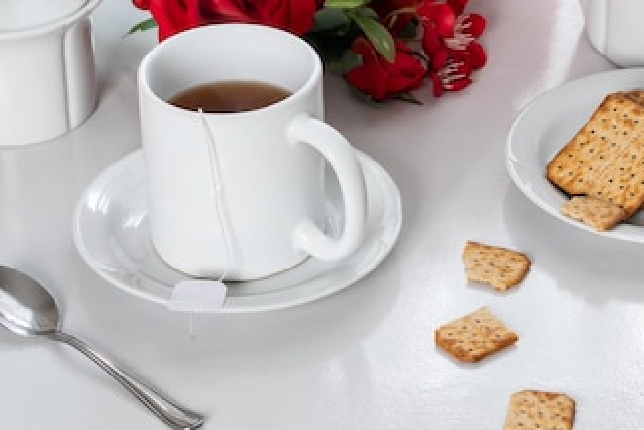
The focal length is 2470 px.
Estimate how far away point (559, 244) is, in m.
1.207
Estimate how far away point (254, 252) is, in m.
1.160
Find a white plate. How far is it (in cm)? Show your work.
Pixel: (157, 278)
Edges: (74, 234), (387, 250)
Apparent size = sqrt((387 - 74)**2 + (250 - 234)**2) = 313 px
Real size ~ 15.0 cm
Distance = focal length * real size / apparent size = 2470 * 15.0 / 313 = 118.4 cm
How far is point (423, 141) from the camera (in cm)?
128.8
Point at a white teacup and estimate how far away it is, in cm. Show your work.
Pixel: (242, 157)
Edges: (203, 26), (278, 270)
Apparent size = sqrt((278 - 203)**2 + (270 - 26)**2) = 255 px
Real size ~ 11.9 cm
Distance = focal length * real size / apparent size = 2470 * 11.9 / 255 = 115.3 cm
